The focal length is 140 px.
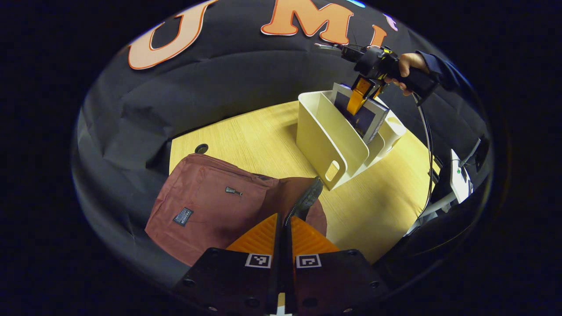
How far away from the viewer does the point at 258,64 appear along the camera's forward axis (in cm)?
36.1

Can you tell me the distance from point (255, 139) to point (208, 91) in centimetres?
26.8

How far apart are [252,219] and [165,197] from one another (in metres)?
0.220

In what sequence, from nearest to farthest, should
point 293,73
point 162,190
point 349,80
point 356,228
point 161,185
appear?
point 162,190, point 356,228, point 161,185, point 293,73, point 349,80

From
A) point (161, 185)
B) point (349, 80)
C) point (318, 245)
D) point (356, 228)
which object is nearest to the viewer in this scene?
point (318, 245)

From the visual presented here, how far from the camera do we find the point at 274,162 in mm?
444

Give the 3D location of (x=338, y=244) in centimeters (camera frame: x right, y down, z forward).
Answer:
(15.1, 24.2, 27.9)

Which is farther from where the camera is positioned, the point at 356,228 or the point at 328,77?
the point at 328,77

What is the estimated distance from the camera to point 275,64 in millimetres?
384

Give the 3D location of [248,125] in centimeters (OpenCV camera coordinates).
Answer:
(-12.9, -16.8, 55.3)

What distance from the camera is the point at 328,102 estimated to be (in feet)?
1.184

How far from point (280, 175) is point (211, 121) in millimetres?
391

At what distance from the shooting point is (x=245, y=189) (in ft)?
0.972

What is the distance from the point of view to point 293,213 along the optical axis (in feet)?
0.452

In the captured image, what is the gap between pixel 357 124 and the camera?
32.2 centimetres

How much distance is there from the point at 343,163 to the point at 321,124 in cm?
20.7

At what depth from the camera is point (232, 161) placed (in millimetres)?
445

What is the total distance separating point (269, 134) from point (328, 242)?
0.480 m

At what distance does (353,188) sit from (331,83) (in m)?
0.568

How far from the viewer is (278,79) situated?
45.5cm

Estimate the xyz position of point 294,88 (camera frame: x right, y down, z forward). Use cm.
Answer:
(6.3, -35.8, 53.7)

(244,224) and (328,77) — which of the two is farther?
(328,77)
